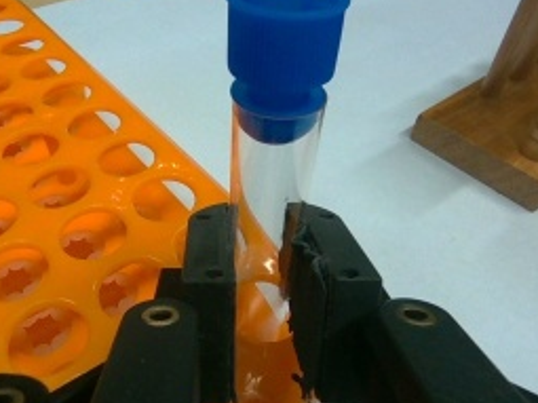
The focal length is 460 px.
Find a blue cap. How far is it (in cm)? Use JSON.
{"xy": [287, 11], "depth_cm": 5.1}
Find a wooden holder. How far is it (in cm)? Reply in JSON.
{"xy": [498, 127], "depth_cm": 21.8}
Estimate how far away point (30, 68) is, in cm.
18.3
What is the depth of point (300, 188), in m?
0.074
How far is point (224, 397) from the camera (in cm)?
8.1
